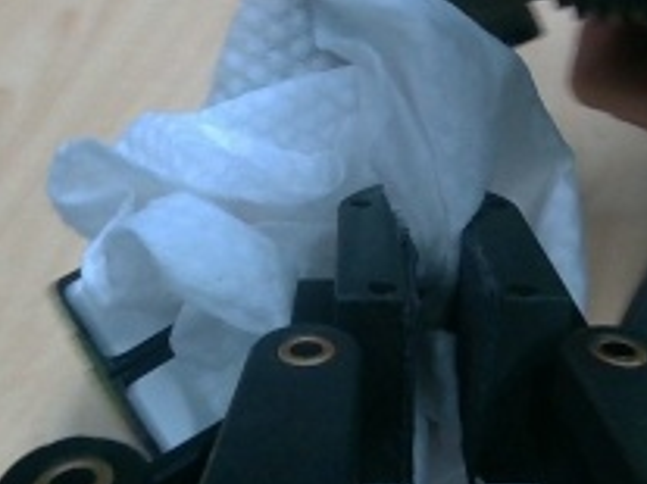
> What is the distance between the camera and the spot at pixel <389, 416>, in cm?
7.9 centimetres
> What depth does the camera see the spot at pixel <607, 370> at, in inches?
2.6 inches
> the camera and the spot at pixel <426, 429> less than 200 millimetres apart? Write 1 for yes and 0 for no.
1
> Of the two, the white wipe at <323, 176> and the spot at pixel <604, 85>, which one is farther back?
the spot at pixel <604, 85>
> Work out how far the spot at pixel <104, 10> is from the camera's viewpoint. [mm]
289 millimetres
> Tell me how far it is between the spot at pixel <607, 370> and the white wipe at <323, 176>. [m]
0.049 metres
